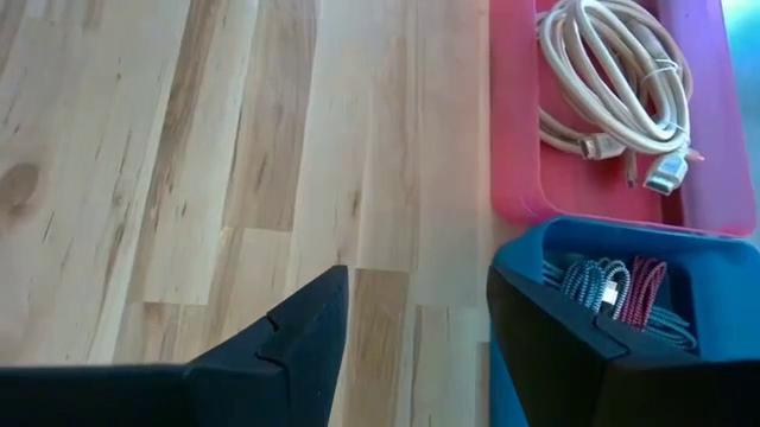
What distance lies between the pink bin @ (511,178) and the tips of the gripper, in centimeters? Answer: 18.1
